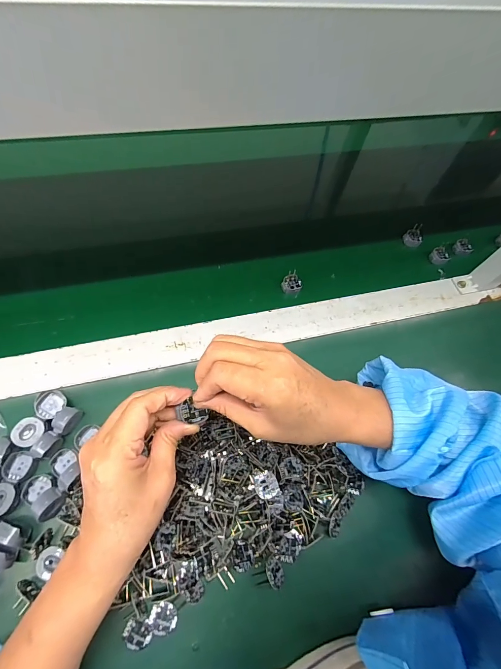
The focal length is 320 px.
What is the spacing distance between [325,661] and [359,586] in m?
0.068

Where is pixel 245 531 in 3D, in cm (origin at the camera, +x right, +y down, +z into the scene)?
(-0.5, 19.1, 31.3)

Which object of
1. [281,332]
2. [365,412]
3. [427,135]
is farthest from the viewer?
[427,135]

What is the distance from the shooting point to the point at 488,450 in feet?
0.889

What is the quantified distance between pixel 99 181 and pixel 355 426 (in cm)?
64.5

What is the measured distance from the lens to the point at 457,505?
10.95 inches

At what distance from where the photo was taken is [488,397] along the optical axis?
11.81 inches

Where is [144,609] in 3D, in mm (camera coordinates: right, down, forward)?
(-93, 242, 284)

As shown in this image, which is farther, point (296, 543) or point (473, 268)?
point (473, 268)

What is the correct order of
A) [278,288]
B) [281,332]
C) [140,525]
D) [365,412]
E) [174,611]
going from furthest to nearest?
[278,288] → [281,332] → [174,611] → [365,412] → [140,525]

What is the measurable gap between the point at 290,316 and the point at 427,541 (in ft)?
0.925

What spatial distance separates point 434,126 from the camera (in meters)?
0.874

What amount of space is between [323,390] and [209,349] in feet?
0.308

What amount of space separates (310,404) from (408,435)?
0.096 m

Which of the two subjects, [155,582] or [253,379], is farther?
[155,582]

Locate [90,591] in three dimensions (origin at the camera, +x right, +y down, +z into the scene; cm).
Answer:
(-10.6, 17.0, 21.4)

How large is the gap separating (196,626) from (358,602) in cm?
15.1

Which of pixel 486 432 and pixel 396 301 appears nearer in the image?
pixel 486 432

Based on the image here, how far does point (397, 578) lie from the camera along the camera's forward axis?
0.316 meters

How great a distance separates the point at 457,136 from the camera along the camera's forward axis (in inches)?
32.88

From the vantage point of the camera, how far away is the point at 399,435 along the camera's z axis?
0.861 ft

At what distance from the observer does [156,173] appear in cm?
63.3

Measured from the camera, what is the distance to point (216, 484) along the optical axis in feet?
1.036
